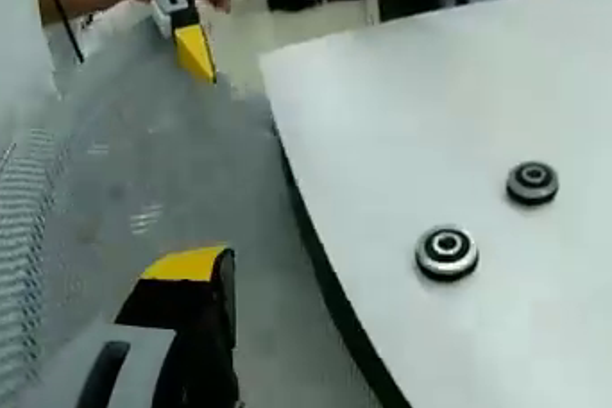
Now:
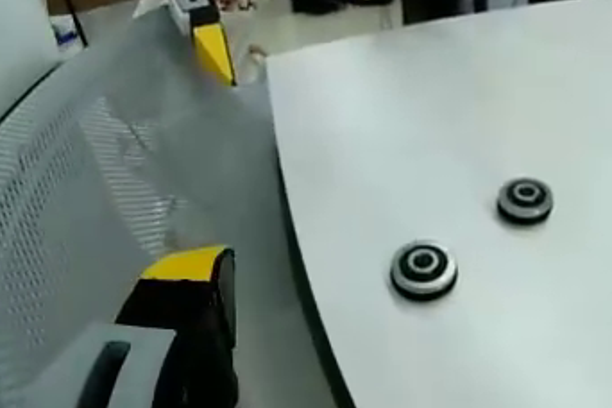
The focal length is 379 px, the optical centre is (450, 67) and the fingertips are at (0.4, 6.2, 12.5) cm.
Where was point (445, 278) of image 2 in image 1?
[467, 259]
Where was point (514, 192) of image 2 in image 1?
[522, 174]
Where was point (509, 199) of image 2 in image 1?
[517, 181]
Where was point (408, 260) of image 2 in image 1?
[433, 243]
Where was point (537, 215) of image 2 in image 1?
[544, 196]
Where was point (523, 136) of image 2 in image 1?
[520, 124]
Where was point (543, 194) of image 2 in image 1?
[549, 176]
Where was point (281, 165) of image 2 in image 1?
[288, 159]
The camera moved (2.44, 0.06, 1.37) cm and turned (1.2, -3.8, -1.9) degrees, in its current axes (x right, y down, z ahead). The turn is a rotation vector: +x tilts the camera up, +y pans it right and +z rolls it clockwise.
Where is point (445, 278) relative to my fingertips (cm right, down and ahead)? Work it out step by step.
In image 1: (467, 259)
Lens distortion: large, but it mostly cancels out here
With the camera's turn undone = (467, 259) rotated by (-1.2, 3.8, 1.9) degrees = (486, 271)
Disparity in x = 486 − 445 = 41 px
Pixels from centre = 486 − 450 = 36 px
Depth = (focal length × move right − pixels from centre × move ahead) / disparity = (379 × 2.44 − 36 × 1.37) / 41 = (924.76 − 49.32) / 41 = 875.44 / 41 = 21.4 cm
Right of the camera ≈ -0.3 cm
Down from the camera ≈ 13.4 cm
Offset = (right, down, depth) − fingertips = (-0.3, 13.4, 21.4) − (0.4, 6.2, 12.5) = (-0.7, 7.2, 8.9) cm
Between the fingers? no
